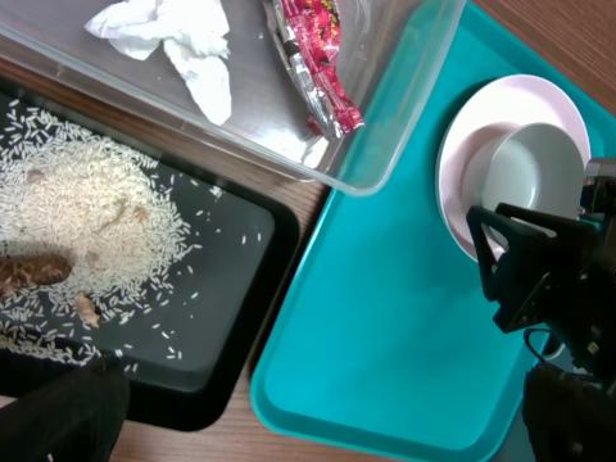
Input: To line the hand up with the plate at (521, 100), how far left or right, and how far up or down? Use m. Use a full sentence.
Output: In the wrist camera view, aligning the jaws with the plate at (521, 100) takes a move of 0.186 m right and 0.010 m up.
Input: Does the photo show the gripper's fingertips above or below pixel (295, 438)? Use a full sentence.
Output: In the photo, the gripper's fingertips are above pixel (295, 438).
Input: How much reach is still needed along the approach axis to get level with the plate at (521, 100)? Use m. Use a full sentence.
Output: The plate at (521, 100) lies ahead of the gripper tips, along the gripper axis, by 0.343 m.
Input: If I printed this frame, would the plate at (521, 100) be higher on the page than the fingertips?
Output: Yes.
